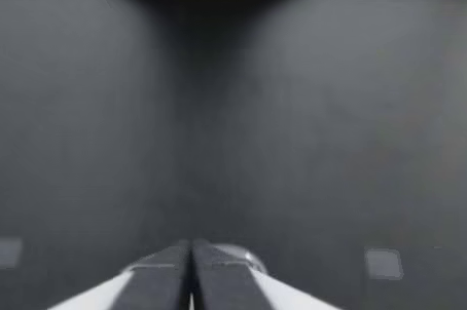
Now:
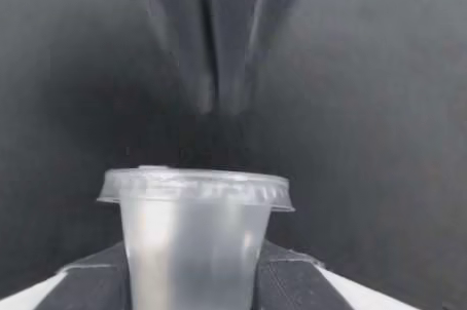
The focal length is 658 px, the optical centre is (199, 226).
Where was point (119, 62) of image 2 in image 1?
[178, 227]
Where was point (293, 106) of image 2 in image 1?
[265, 247]
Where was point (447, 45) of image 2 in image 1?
[343, 220]
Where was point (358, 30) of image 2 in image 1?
[298, 213]
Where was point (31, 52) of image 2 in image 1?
[134, 222]
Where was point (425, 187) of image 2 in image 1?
[332, 285]
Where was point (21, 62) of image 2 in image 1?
[129, 226]
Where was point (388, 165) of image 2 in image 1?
[313, 275]
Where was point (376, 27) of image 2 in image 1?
[307, 211]
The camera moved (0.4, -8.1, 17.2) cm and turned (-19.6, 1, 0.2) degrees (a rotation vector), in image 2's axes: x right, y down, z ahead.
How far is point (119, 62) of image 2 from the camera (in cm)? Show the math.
In image 1: (178, 227)
Lens distortion: small
With the camera's turn undone = (178, 227) rotated by (19.6, -1, -0.2) degrees = (164, -7)
Parallax in y = -7 − 62 = -69 px
Pixels from centre = -7 − 226 = -233 px
Depth = (focal length × move down − pixels from centre × move ahead) ÷ parallax = (658 × (-8.1) − (-233) × 17.2) ÷ (-69) = (-5329.8 − (-4007.6)) ÷ (-69) = -1322.2 ÷ (-69) = 19.2 cm
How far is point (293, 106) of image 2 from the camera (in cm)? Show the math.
In image 1: (265, 247)
Lens distortion: small
With the camera's turn undone = (265, 247) rotated by (19.6, -1, -0.2) degrees = (256, 15)
Parallax in y = 15 − 106 = -91 px
Pixels from centre = 15 − 226 = -211 px
Depth = (focal length × move down − pixels from centre × move ahead) ÷ parallax = (658 × (-8.1) − (-211) × 17.2) ÷ (-91) = (-5329.8 − (-3629.2)) ÷ (-91) = -1700.6 ÷ (-91) = 18.7 cm
